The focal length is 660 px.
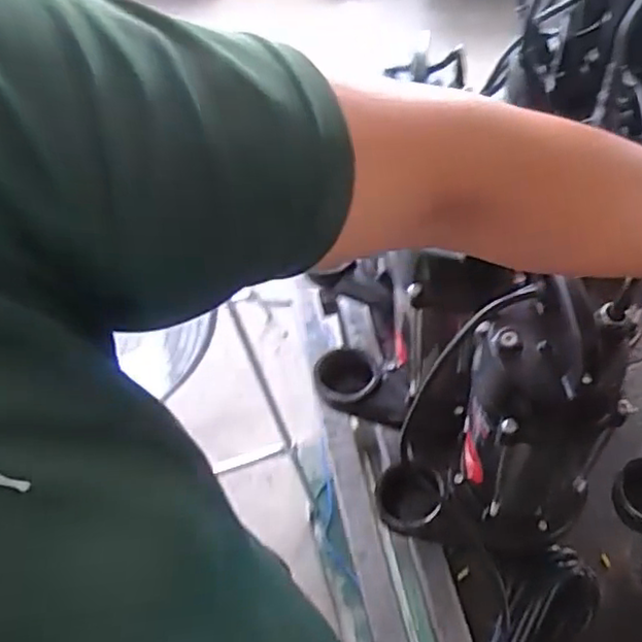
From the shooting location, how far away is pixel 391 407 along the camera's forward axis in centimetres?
74.6

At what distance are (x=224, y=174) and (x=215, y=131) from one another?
0.017m

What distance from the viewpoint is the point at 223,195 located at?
0.274 meters

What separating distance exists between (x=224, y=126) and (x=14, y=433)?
12.9 cm

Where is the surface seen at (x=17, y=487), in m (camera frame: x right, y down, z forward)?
(-0.089, 0.051, 0.239)

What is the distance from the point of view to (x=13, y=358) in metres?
0.239

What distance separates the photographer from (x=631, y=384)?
0.817 m

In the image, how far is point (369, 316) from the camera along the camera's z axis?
882 mm

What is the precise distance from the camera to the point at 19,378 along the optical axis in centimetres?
24.2

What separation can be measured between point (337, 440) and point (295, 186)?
1.891ft

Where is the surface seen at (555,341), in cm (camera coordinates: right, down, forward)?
(18.5, 1.6, 48.2)

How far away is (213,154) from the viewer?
0.271 metres

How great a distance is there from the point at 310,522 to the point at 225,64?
1394 mm

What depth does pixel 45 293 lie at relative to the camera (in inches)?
9.60

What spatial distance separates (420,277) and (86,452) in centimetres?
36.2

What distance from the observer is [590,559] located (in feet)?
2.282

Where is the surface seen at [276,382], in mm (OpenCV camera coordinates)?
(-87, 157, 1795)
